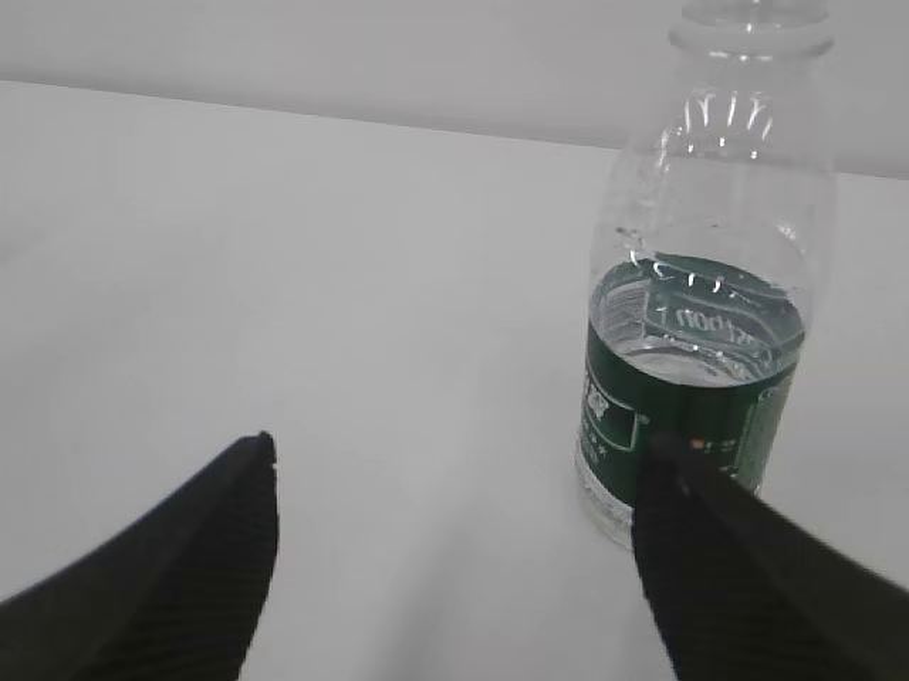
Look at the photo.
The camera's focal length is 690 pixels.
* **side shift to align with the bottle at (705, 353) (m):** right: 0.065
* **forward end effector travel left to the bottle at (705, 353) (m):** 0.055
